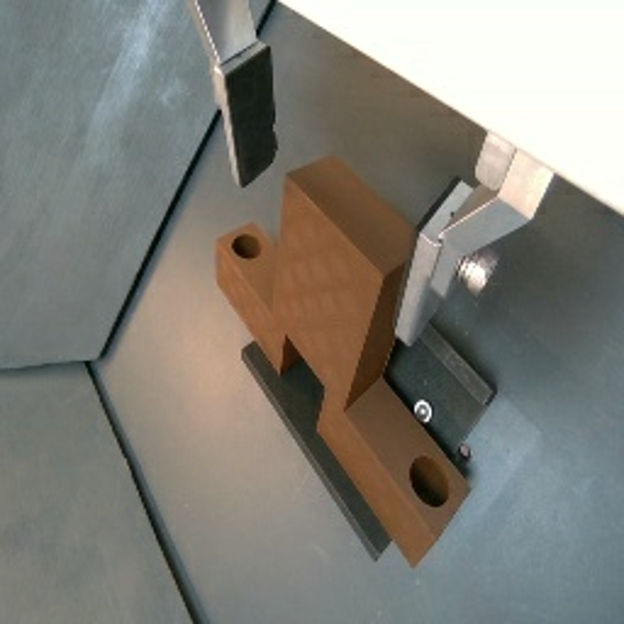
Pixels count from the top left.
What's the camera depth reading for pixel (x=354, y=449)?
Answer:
Pixel (x=354, y=449) sits 19.4 centimeters from the camera.
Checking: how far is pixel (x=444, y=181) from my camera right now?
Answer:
From the lens, pixel (x=444, y=181) is about 22.7 centimeters away.
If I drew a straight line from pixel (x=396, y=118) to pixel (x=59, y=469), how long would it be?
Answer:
The vector from pixel (x=396, y=118) to pixel (x=59, y=469) has a length of 34.2 centimeters.
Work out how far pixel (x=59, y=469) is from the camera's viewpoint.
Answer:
Pixel (x=59, y=469) lies at roughly 32.3 centimeters from the camera.
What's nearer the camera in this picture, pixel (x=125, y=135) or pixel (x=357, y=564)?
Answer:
Checking pixel (x=125, y=135) against pixel (x=357, y=564), the one with less depth is pixel (x=357, y=564).
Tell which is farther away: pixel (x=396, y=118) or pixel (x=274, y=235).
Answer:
Of pixel (x=396, y=118) and pixel (x=274, y=235), the one sitting further away is pixel (x=274, y=235).
